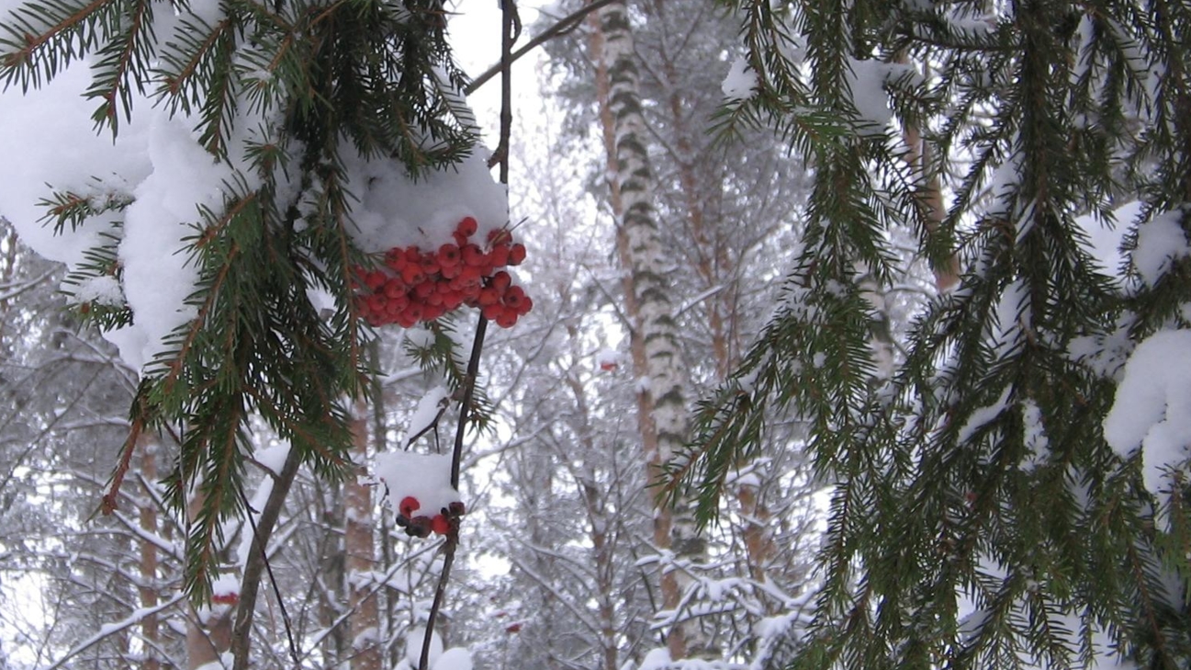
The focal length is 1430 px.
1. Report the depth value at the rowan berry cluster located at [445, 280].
86.6 centimeters
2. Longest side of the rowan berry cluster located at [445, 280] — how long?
10.3 centimeters
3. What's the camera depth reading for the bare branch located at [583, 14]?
97.4 centimeters
